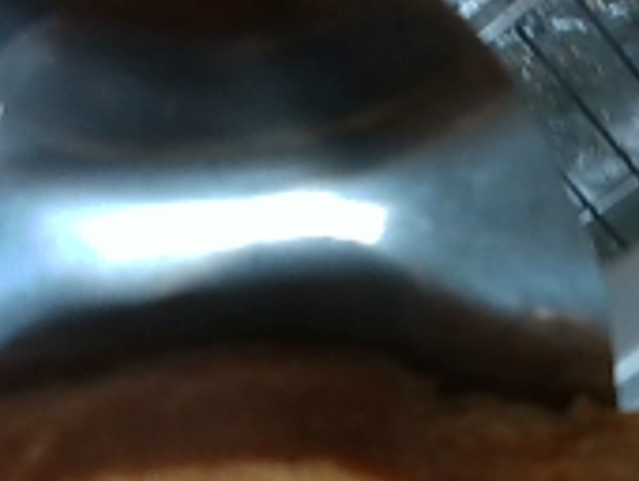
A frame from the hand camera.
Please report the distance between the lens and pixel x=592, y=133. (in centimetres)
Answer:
41.3
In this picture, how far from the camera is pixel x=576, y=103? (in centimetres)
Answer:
40.6
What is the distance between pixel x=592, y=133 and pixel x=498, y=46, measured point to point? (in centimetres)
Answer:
5.2
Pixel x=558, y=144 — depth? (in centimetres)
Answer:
41.6
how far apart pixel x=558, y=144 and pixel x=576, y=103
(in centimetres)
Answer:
1.8
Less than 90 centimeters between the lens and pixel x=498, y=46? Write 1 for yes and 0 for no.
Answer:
1
